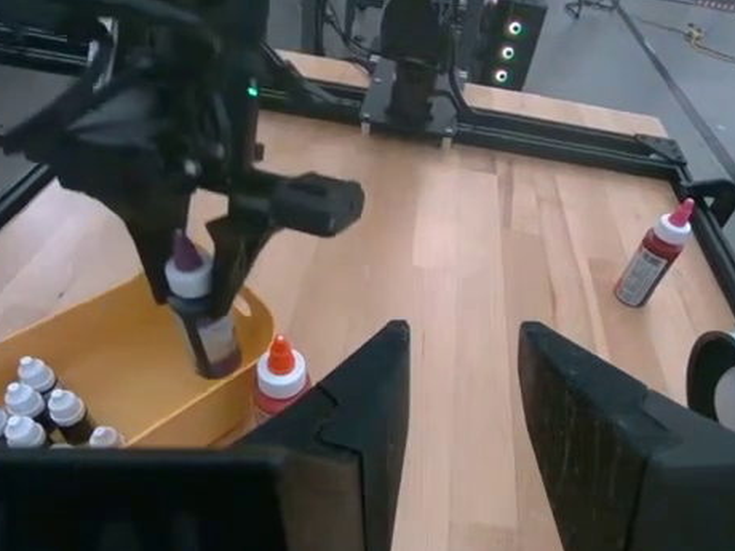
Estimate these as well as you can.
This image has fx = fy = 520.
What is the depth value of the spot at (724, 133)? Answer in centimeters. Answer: 272.7 centimeters
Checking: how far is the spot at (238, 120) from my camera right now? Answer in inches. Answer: 10.4 inches
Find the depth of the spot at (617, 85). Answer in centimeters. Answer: 303.8 centimeters
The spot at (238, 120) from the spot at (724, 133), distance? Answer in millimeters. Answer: 3301 millimeters
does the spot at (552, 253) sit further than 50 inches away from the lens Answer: no
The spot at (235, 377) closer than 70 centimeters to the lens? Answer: yes
